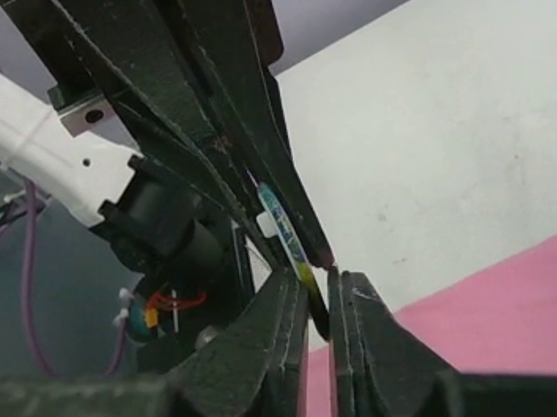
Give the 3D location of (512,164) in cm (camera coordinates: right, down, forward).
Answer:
(20.4, -3.8, 52.5)

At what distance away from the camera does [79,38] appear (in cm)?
17.4

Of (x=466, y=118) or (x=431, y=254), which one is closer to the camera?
(x=431, y=254)

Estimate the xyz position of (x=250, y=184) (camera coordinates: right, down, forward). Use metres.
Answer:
(-0.007, -0.006, 0.166)

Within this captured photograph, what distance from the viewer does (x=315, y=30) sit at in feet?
2.574

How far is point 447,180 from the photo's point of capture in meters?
0.550

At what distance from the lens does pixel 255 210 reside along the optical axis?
16.5 cm

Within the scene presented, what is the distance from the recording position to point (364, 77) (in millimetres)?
689

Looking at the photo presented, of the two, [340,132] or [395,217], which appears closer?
[395,217]

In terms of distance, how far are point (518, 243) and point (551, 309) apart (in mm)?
63

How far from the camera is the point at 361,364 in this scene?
0.089m

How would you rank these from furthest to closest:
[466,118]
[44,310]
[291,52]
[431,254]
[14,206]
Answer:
[14,206], [291,52], [44,310], [466,118], [431,254]

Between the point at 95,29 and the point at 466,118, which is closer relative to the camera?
the point at 95,29

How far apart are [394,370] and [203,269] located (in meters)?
0.512

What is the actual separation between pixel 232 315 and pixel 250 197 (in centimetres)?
42.6

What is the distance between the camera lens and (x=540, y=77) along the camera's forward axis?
1.840ft

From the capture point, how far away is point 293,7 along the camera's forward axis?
0.756 m

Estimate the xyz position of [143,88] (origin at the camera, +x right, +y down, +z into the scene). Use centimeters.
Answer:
(-3.4, -3.0, 15.7)

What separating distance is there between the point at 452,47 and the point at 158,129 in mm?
526

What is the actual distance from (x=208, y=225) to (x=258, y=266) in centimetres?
6.9

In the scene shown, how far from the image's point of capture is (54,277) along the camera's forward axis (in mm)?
760

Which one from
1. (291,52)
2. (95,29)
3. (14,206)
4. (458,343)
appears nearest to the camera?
(95,29)

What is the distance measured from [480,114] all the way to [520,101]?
37 mm
